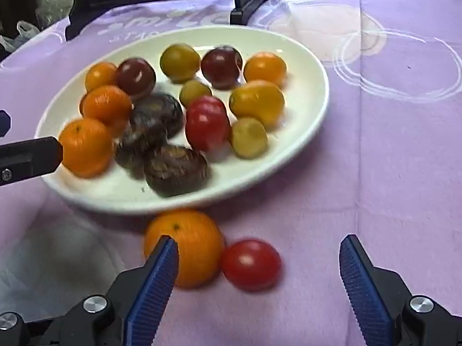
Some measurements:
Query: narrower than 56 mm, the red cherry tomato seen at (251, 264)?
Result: yes
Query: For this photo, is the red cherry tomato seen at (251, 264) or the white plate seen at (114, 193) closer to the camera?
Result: red cherry tomato
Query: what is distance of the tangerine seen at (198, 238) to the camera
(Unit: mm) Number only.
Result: 159
